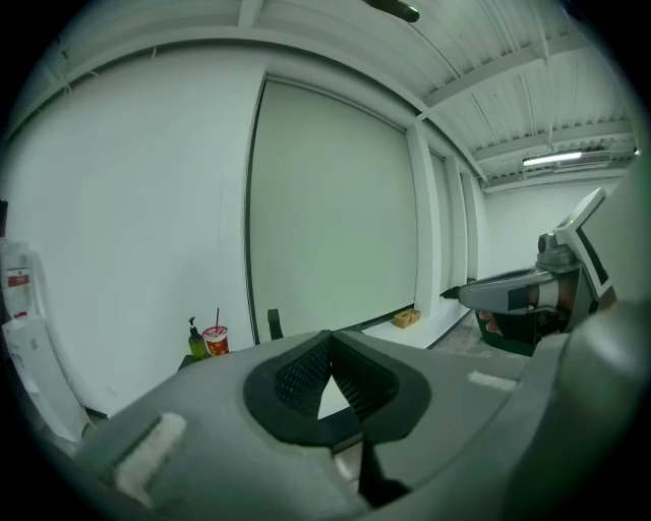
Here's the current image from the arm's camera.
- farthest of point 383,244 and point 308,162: Point 383,244.
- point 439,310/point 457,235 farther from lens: Point 457,235.
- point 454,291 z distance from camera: 1.68 metres.
